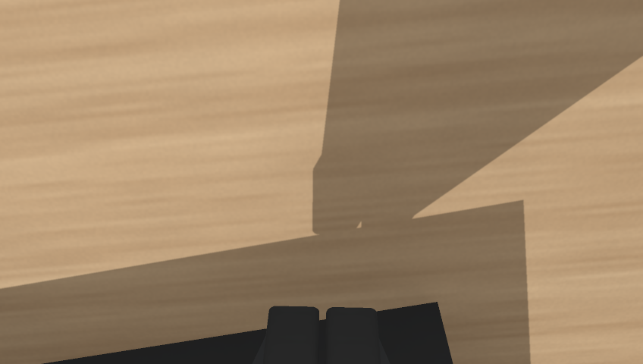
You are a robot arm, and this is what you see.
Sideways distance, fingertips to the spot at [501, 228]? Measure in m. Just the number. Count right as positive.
+0.032
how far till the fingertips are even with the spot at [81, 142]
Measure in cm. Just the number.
2.0
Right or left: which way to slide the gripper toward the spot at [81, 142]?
left
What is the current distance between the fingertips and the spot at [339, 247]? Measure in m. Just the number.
0.021
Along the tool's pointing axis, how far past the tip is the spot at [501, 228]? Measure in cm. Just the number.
2.2
